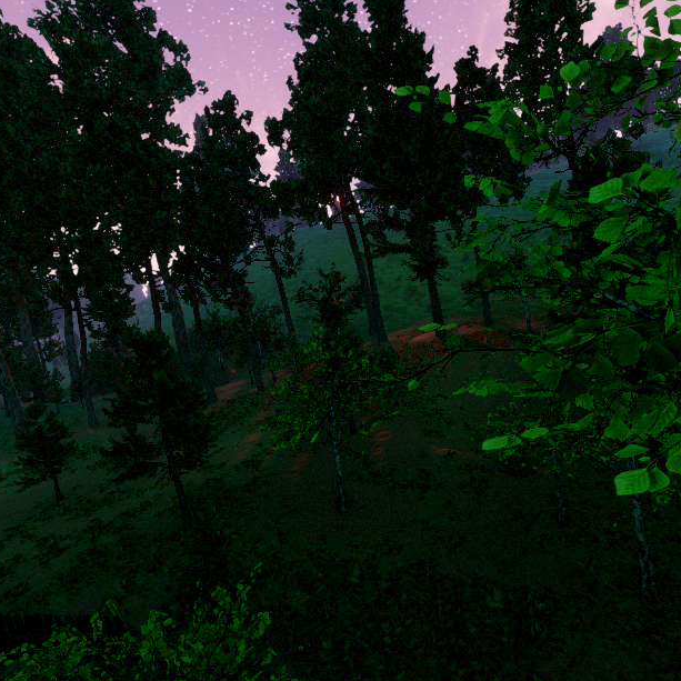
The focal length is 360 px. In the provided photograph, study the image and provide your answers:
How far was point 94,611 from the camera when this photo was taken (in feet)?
41.3

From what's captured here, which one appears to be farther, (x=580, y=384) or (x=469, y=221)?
(x=469, y=221)

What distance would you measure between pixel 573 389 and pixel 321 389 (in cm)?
1507

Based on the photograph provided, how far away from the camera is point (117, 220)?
1189 inches

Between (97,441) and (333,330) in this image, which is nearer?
(333,330)

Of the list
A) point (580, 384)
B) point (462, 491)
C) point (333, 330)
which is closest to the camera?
point (580, 384)

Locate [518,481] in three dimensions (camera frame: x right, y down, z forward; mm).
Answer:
(8034, 6357, 16029)

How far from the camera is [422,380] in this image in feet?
90.2

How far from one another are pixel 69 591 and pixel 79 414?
29.0 meters

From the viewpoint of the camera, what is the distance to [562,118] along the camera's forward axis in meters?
4.44

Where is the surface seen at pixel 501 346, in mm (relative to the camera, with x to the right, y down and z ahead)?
(12329, 415, 27002)

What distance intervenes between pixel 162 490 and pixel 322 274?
952 inches

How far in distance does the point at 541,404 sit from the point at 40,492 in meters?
33.3

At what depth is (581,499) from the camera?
14321 millimetres

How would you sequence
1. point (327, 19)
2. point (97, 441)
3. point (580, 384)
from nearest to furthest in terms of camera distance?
point (580, 384) → point (97, 441) → point (327, 19)

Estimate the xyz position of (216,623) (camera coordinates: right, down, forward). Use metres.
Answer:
(-2.31, 5.27, 6.72)

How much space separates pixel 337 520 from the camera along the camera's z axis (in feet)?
49.4

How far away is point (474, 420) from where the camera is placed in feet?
73.8

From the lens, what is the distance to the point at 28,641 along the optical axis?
11309 millimetres

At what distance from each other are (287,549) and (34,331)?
75630 millimetres

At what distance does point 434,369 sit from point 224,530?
18977mm

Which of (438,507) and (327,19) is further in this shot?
(327,19)

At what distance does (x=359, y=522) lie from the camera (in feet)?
49.2
